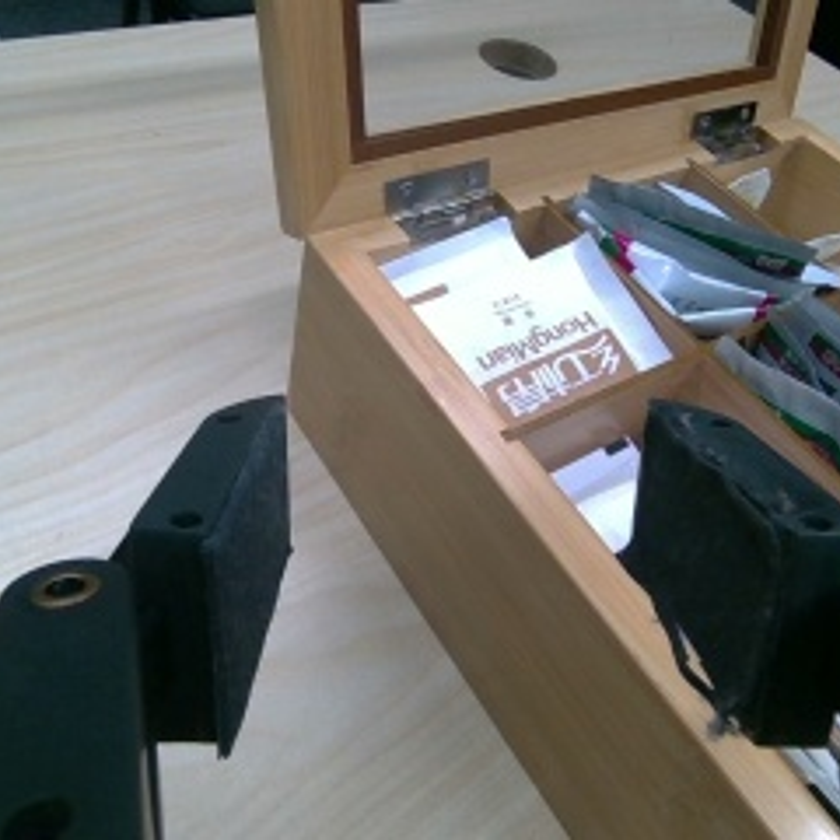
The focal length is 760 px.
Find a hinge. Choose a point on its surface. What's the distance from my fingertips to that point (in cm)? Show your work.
Where the fingertips would meet: pixel (467, 470), depth ~ 11.4 cm
Hinge: pixel (442, 201), depth ~ 22.7 cm
Ahead = object depth - fingertip depth = 22.7 - 11.4 = 11.3 cm
Right of the fingertips ~ 0.2 cm
Down from the fingertips ~ -7.3 cm
Total distance = sqrt(ahead**2 + right**2 + down**2) = sqrt(11.3**2 + 0.2**2 + (-7.3)**2) = 13.5 cm
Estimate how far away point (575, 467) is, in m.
0.202
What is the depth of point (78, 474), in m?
0.232
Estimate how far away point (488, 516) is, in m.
0.174
